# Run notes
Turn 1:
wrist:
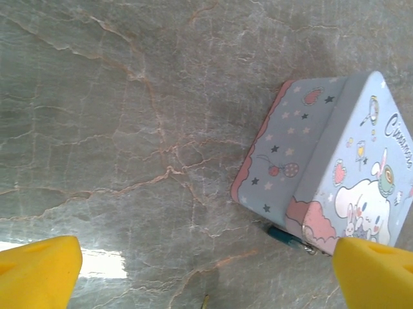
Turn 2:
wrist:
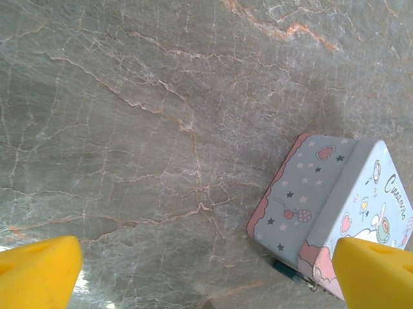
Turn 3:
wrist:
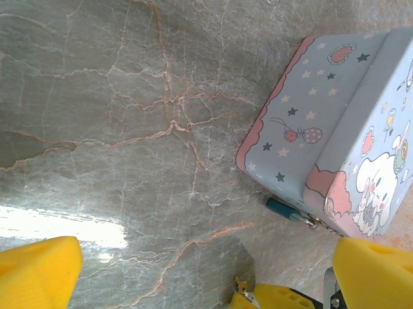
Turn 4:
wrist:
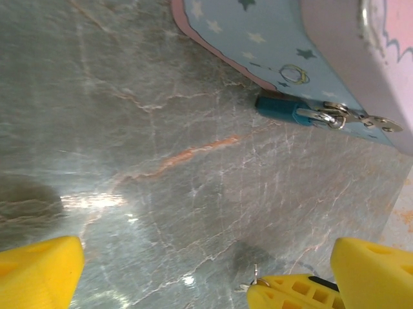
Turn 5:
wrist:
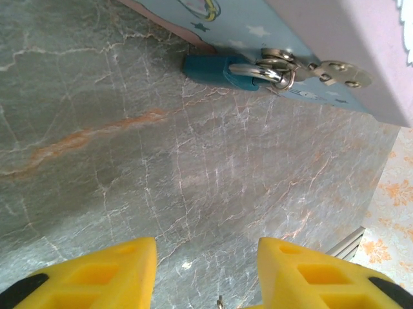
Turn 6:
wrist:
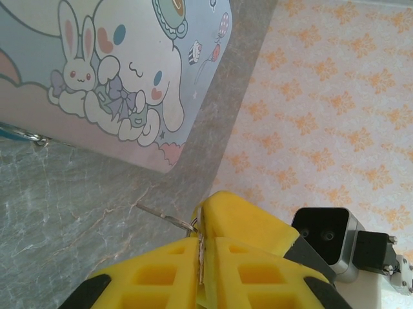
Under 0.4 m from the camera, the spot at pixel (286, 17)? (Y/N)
N.
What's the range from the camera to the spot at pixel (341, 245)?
0.155 m.
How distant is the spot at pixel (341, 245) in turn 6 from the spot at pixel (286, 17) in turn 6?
0.659 m.
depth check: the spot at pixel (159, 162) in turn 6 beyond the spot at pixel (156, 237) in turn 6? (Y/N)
N.
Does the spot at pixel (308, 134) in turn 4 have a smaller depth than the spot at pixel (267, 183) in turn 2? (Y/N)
Y.
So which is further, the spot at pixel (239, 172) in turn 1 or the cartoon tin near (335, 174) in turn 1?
The spot at pixel (239, 172) in turn 1.
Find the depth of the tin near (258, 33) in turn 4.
0.078 m.
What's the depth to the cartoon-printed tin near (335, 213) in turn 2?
0.194 m.
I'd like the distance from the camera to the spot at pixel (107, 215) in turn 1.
0.163 m.
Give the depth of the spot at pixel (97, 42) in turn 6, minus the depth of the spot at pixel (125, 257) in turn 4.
-0.039 m.
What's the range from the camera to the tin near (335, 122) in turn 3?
0.153 m.
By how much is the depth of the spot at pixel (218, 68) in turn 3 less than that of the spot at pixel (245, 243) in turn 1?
0.082 m.
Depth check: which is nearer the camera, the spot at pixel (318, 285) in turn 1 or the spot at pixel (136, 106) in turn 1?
The spot at pixel (136, 106) in turn 1.
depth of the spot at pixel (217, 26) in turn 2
0.190 m.
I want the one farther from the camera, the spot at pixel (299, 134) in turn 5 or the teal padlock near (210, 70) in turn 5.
The spot at pixel (299, 134) in turn 5.
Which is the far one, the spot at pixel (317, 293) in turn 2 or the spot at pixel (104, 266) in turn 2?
The spot at pixel (317, 293) in turn 2.
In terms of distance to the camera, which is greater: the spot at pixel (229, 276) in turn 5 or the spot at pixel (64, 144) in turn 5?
The spot at pixel (229, 276) in turn 5.
